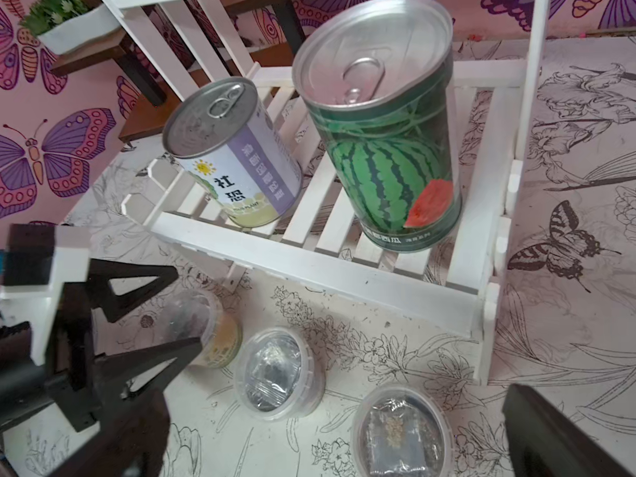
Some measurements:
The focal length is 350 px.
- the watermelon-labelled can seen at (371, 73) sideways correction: Right by 1.4 centimetres.
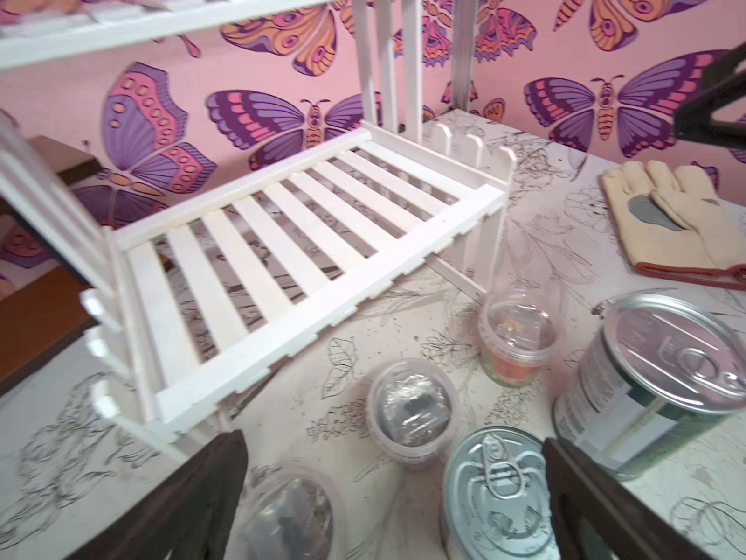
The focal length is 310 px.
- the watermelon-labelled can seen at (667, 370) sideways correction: Right by 15.5 centimetres.
